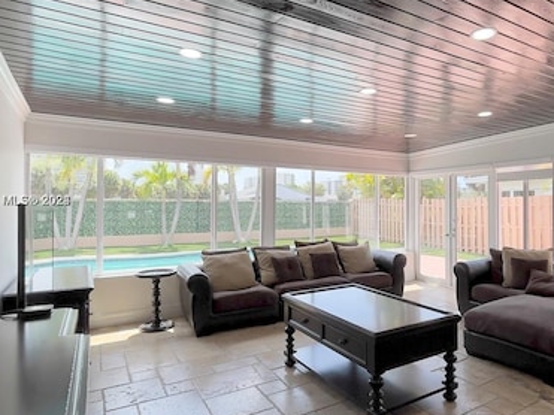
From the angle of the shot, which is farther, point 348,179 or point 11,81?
point 348,179

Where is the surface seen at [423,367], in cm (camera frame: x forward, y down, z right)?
(321, 131, 120)

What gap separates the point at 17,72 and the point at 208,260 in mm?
2541

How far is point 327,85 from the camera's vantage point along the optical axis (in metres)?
3.49

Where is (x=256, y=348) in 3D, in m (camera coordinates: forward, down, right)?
(4.10, 1.36, -0.17)

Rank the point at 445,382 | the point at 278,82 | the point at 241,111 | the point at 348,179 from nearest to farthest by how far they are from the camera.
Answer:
the point at 445,382 < the point at 278,82 < the point at 241,111 < the point at 348,179

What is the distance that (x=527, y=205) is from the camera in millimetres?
5082

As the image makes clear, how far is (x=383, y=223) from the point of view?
749 centimetres

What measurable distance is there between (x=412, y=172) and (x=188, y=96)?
4535 millimetres

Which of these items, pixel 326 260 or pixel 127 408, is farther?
pixel 326 260

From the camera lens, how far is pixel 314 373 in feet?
10.8

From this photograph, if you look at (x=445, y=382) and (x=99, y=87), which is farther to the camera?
(x=99, y=87)

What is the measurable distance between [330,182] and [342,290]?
3344 millimetres

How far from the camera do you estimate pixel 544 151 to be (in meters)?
4.72

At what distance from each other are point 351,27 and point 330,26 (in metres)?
0.12

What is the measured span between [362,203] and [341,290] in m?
3.83

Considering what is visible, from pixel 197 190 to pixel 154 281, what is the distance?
155 cm

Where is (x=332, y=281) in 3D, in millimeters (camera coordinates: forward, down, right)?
(5301, 957, 742)

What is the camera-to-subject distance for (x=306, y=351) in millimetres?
3680

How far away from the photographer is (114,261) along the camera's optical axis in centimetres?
575

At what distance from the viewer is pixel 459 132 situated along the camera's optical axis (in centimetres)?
523

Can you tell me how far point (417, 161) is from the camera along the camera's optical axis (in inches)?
277

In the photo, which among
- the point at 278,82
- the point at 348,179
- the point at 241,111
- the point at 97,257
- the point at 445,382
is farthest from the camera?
the point at 348,179
